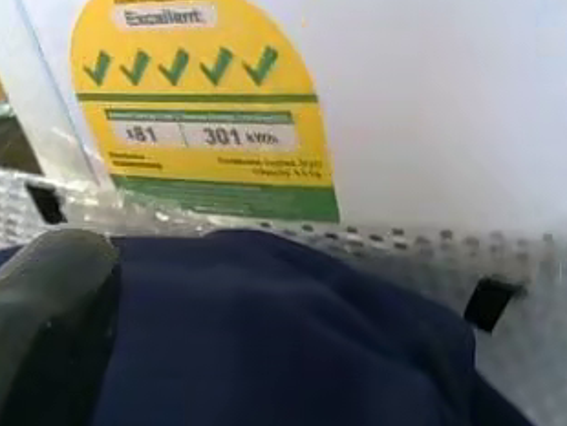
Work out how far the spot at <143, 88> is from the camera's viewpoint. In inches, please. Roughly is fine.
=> about 10 in
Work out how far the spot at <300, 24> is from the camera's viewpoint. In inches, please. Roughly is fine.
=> about 8 in
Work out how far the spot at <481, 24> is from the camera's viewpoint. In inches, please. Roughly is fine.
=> about 8 in
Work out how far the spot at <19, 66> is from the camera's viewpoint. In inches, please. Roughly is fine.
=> about 10 in
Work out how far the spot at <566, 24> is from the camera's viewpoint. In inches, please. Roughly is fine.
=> about 7 in
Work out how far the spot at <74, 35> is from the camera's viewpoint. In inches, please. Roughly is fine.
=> about 10 in
